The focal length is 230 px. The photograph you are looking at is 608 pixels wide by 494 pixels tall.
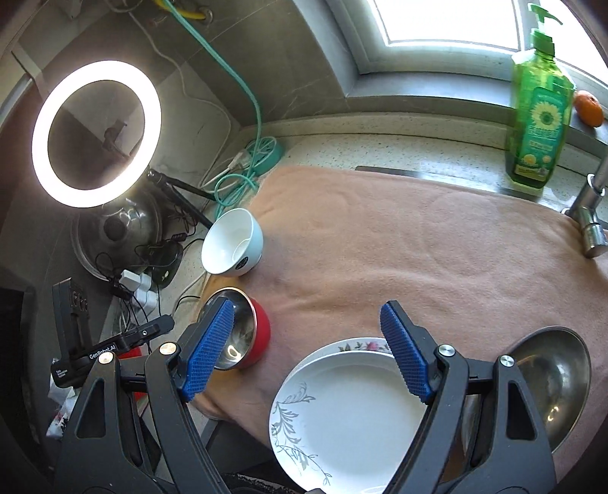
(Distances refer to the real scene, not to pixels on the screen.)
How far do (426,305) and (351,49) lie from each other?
50.0 centimetres

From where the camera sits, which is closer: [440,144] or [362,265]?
[362,265]

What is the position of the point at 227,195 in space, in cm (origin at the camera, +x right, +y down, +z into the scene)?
(-18.7, -10.9, 54.0)

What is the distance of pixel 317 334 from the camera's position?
270 millimetres

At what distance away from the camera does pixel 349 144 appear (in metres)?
0.451

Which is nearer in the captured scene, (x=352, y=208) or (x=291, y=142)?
(x=352, y=208)

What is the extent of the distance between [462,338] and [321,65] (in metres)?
0.470

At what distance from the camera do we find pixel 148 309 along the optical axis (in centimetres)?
49.2

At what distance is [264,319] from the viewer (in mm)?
274

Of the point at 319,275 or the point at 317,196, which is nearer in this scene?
the point at 319,275

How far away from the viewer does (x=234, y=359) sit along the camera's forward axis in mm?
277

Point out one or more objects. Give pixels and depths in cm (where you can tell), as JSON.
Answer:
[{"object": "lit ring light", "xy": [95, 133]}, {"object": "orange fruit", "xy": [588, 108]}, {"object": "pink towel", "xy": [380, 243], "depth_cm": 28.6}, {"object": "green soap bottle", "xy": [540, 118]}, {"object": "larger steel bowl", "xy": [551, 376]}]

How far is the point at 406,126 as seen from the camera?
0.375 metres

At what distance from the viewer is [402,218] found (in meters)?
0.289

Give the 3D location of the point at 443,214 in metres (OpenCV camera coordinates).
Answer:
(0.179, -0.034, 0.263)

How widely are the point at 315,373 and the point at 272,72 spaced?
1.729ft

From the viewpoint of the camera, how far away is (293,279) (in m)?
0.320

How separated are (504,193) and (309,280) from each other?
0.329 meters
